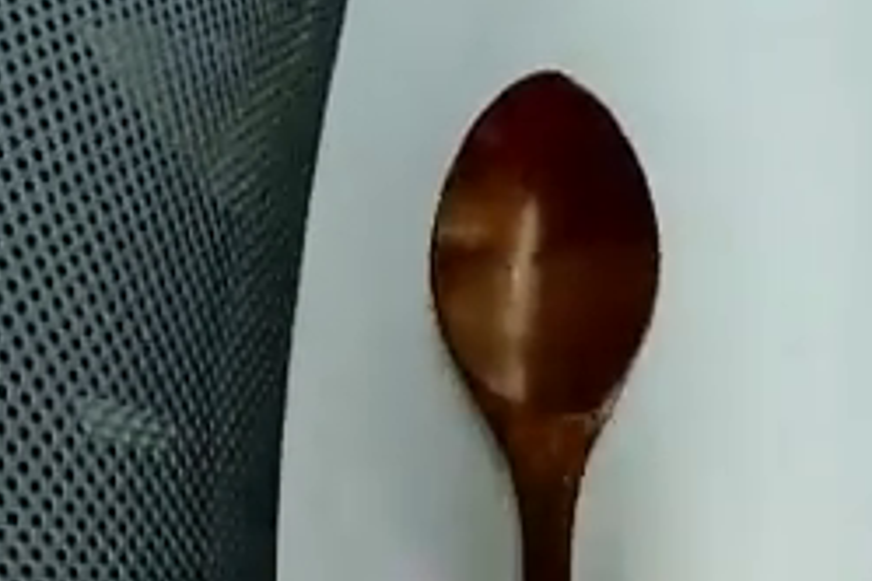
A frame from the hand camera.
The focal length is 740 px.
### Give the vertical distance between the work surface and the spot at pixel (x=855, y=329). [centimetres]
0.0 cm

